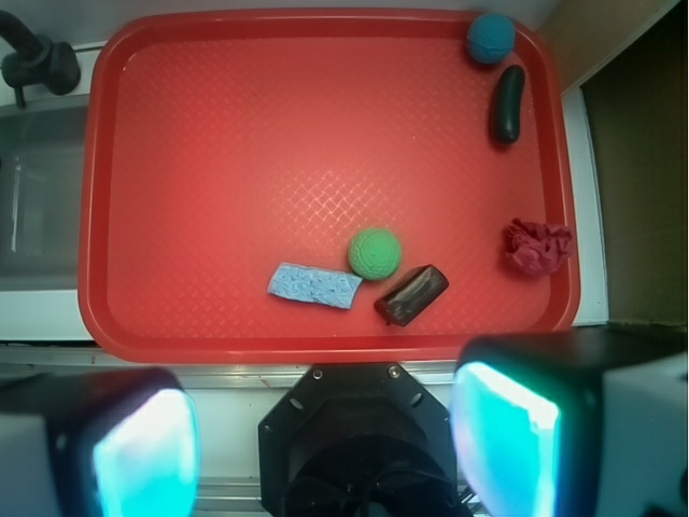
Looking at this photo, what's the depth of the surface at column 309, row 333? around 11.4in
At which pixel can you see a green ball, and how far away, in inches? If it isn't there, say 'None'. column 375, row 253, 10.6in
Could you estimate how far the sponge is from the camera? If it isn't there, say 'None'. around 10.8in
